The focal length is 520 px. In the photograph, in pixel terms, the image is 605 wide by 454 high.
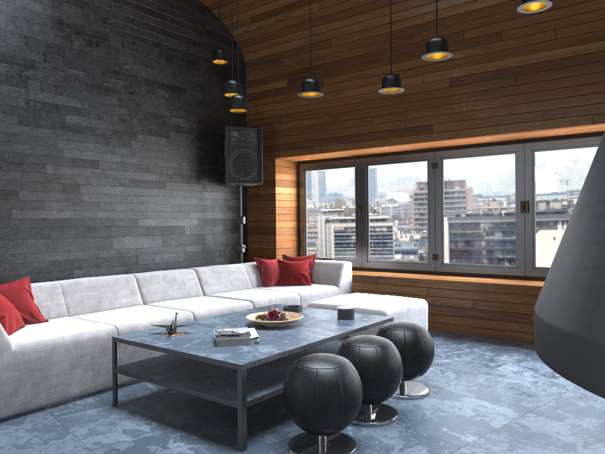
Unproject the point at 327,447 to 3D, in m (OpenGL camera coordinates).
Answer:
(0.12, -1.09, -2.59)

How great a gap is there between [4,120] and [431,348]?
13.2 feet

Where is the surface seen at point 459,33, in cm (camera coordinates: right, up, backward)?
(157, 192, -524)

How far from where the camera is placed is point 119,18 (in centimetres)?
549

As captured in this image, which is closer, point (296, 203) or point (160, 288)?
point (160, 288)

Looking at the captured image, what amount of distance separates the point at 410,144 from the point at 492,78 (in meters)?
1.03

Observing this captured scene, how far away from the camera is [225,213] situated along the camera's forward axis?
671cm

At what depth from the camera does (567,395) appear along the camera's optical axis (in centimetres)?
339

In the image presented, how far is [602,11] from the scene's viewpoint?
4.47 meters

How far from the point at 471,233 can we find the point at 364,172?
4.94 ft

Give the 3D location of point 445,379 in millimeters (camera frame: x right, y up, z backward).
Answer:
(1023, -1099, -3758)

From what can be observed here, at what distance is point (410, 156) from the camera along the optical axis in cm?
606

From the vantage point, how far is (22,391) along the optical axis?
10.1 feet

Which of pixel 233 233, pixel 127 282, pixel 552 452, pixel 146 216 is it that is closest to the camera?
pixel 552 452

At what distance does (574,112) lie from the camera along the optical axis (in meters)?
4.61

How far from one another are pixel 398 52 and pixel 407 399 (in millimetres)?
3779

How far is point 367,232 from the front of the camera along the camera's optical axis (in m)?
6.43

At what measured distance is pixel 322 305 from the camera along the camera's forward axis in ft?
14.6

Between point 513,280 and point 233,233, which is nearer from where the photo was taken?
point 513,280

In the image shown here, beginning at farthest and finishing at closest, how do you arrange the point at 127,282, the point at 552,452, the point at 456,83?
the point at 456,83 > the point at 127,282 > the point at 552,452

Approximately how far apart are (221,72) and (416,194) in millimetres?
2896

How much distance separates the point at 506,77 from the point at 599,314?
15.2 feet

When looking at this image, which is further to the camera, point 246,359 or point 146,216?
point 146,216
